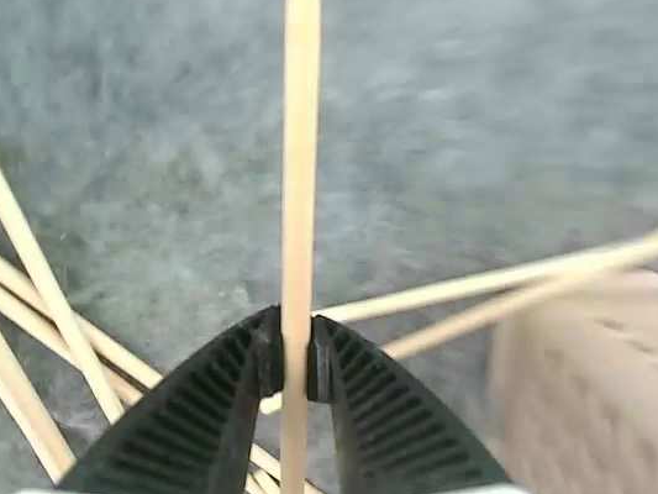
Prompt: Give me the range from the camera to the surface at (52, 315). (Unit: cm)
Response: Close to 19.2 cm.

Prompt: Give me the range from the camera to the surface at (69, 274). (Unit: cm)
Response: Close to 19.5 cm.

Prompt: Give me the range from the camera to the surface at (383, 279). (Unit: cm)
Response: Close to 22.3 cm.

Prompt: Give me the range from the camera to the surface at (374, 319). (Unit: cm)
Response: Close to 22.6 cm.

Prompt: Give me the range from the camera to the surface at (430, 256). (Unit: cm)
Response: Close to 22.6 cm.

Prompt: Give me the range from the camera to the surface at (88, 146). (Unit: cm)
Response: Close to 18.4 cm.

